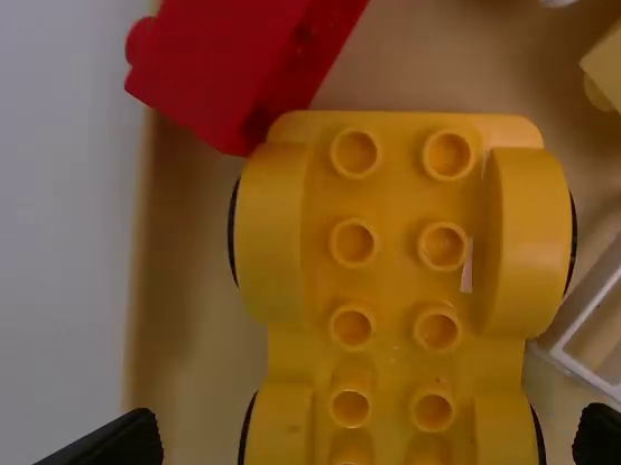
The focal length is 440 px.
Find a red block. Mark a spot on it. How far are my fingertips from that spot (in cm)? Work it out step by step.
Where the fingertips would meet: pixel (369, 431), depth ≈ 9.5 cm
Red block: pixel (240, 67), depth ≈ 7.0 cm
Ahead = object depth - fingertip depth = 7.0 - 9.5 = -2.5 cm
Right of the fingertips ≈ -2.1 cm
Down from the fingertips ≈ -6.7 cm
Total distance = √(ahead² + right² + down²) = √((-2.5)² + (-2.1)² + (-6.7)²) = 7.5 cm
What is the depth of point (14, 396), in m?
0.12
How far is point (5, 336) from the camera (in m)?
0.12
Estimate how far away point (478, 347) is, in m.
0.08
